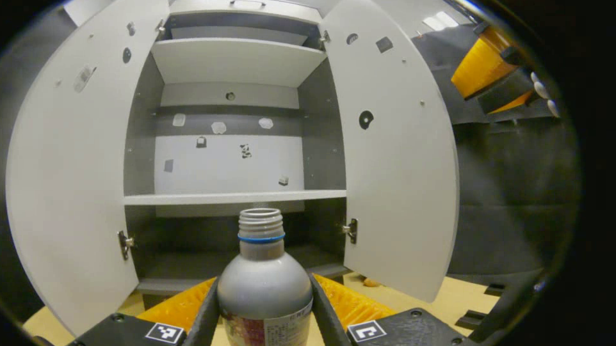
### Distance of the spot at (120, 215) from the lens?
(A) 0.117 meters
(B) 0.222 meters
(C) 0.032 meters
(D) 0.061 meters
(B)

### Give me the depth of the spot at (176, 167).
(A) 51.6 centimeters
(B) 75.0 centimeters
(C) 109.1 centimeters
(A)

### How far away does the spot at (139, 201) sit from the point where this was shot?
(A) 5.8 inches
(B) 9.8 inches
(B)

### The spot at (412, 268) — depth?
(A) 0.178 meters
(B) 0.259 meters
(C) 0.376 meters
(B)

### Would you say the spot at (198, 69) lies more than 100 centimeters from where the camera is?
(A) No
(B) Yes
(A)

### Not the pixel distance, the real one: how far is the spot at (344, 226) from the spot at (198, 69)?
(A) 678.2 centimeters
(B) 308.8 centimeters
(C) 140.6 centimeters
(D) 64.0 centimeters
(D)

